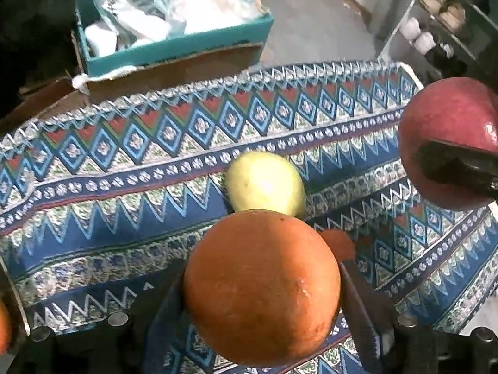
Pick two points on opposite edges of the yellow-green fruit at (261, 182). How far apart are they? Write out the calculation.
Actual size: about 7.1 cm
Edge pixels: (224, 178), (304, 187)
Size in the image = sqrt((304 - 224)^2 + (187 - 178)^2) = 81 px
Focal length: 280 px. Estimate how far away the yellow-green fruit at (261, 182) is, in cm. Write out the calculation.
Depth = focal length * actual size / size in the image = 280 * 7.1 / 81 = 24.5 cm
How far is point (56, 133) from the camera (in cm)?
23.5
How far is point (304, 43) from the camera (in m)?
1.08
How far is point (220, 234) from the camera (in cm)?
9.9
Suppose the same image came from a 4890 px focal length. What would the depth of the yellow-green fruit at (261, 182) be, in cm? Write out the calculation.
Depth = focal length * actual size / size in the image = 4890 * 7.1 / 81 = 428.6 cm
